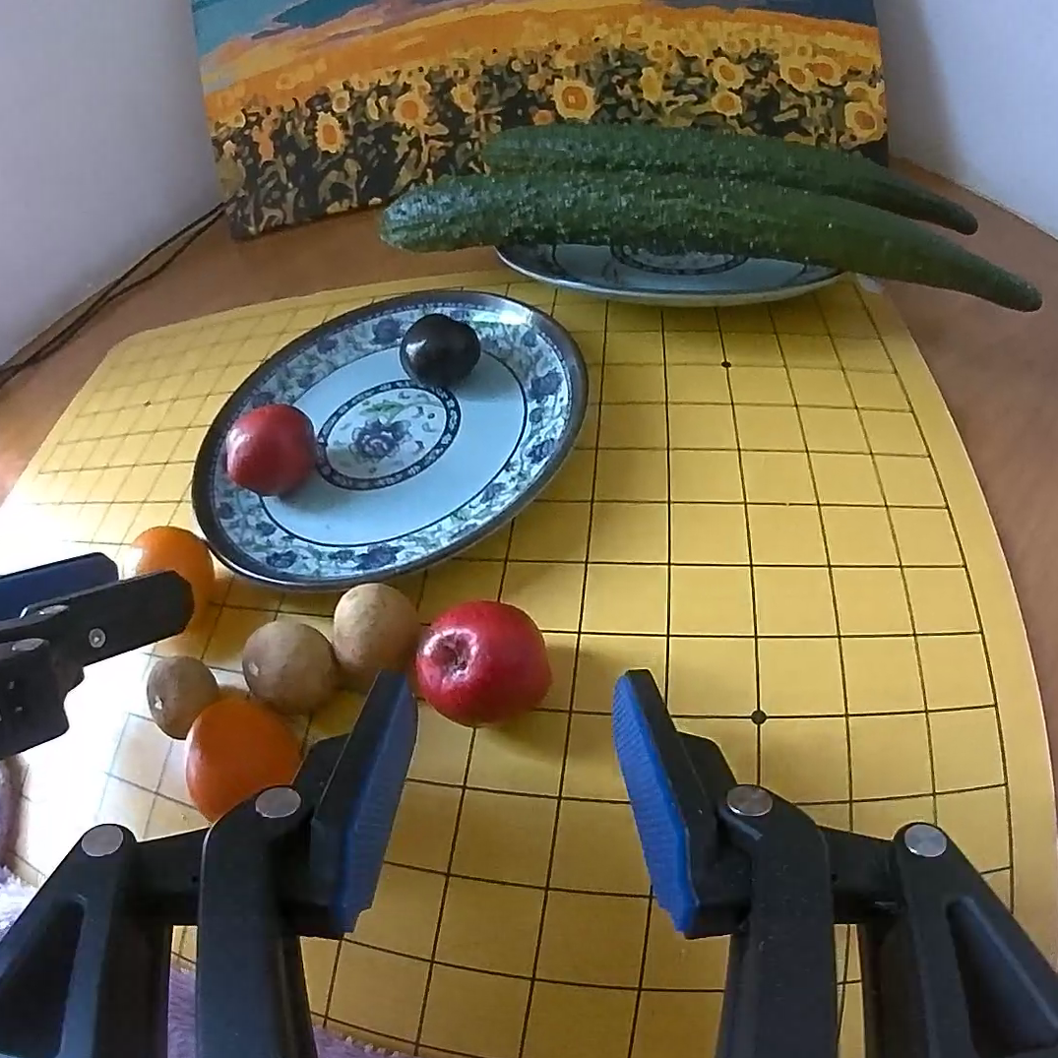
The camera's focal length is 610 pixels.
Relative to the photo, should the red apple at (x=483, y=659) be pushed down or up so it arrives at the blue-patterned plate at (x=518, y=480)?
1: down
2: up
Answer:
2
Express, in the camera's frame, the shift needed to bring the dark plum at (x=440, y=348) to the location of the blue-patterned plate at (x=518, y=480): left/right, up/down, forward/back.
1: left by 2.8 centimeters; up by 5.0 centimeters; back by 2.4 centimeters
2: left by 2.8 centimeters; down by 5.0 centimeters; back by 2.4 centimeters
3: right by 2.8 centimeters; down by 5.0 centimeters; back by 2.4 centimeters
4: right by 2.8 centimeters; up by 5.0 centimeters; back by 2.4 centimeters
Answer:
3
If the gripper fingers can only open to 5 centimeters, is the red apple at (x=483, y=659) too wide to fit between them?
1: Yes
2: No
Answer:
2
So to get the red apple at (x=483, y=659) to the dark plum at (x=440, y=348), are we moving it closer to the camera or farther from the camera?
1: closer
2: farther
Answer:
2
